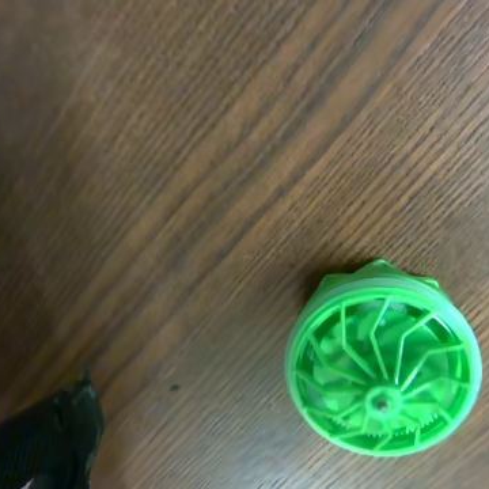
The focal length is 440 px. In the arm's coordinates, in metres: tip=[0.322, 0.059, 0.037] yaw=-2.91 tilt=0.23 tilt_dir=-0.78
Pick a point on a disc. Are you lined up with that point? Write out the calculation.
Disc: pixel (383, 356)
Spot straight below the gripper: (314, 356)
Error right in the picture ≈ 0.018 m
Error up in the picture ≈ 0.003 m
Picture right, in the arm's axes = (cos(yaw), sin(yaw)) = (cos(-2.91), sin(-2.91)) = (-0.973, -0.230)
Picture up, in the arm's axes = (-sin(yaw), cos(yaw)) = (0.230, -0.973)
Move = error right * picture right + error up * picture up = 0.018 * (-0.973, -0.230) + 0.003 * (0.230, -0.973) = (-0.017, -0.007) m
Target = tip + move = (0.322, 0.059) + (-0.017, -0.007) = (0.305, 0.052) m
Distance to move = sqrt((-0.017)^2 + (-0.007)^2) = 0.018 m
Lined up (within 0.02 m)? 0.018 < 0.02, so yes
